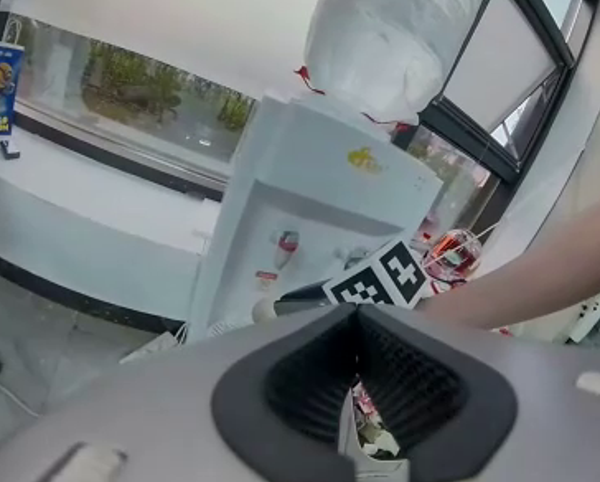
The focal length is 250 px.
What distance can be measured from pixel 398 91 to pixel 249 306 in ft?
1.333

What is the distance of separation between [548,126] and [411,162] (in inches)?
58.24

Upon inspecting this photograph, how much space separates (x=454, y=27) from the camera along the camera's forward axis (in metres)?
0.229

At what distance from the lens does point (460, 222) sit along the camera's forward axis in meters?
1.419

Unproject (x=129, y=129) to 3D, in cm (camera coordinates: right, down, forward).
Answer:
(-64.4, -36.8, 80.0)

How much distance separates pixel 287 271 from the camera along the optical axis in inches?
15.59

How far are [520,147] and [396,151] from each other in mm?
1423

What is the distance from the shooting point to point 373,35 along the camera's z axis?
23.9 cm

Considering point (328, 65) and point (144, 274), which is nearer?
point (328, 65)

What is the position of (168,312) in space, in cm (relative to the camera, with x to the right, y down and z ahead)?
(-39.6, 22.3, 75.1)

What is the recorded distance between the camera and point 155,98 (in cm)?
75.6

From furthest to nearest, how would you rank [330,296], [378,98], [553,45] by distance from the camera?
[553,45], [378,98], [330,296]

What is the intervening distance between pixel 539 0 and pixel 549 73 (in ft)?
1.643

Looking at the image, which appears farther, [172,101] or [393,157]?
[172,101]

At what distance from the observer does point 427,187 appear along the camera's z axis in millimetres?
327

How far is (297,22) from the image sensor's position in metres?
0.615

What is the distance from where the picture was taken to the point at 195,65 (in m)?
0.674

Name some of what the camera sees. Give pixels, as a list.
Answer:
- small white printed packet (366, 430)
